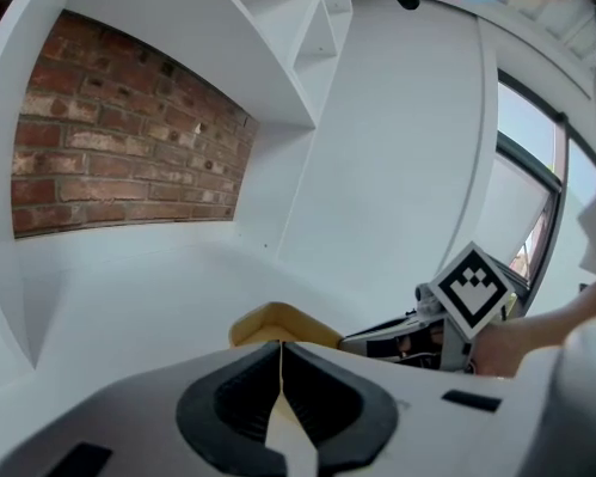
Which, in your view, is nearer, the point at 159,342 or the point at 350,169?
the point at 159,342

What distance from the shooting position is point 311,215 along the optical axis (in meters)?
0.66

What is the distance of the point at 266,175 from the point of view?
68.2cm

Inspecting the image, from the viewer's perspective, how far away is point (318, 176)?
0.64 metres

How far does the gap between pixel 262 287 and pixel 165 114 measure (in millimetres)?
569

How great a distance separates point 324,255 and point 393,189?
338 mm

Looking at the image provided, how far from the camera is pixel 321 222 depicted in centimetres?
65.3

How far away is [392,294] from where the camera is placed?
63.2cm

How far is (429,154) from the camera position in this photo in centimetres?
56.6

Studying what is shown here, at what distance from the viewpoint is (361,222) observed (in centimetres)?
62.3

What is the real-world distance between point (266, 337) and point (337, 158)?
603 millimetres

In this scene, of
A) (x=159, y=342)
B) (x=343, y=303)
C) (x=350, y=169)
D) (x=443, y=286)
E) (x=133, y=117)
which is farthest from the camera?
(x=350, y=169)

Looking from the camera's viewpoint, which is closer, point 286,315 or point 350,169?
point 286,315

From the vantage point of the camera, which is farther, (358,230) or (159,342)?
(358,230)

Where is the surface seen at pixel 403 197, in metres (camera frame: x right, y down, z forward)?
(0.366, -0.144, 0.589)

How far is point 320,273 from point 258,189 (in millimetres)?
408

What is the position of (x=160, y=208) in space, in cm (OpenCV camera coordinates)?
(-43.7, -10.4, 48.4)

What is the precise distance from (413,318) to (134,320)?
1.295 feet

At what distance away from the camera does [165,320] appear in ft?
0.76

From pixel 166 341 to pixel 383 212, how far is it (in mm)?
682

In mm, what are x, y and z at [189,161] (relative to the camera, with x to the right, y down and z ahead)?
(-362, -268, 530)

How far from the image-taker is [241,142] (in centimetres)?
74.0

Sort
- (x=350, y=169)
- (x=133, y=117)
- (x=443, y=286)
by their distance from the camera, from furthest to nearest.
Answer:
(x=350, y=169) > (x=133, y=117) > (x=443, y=286)
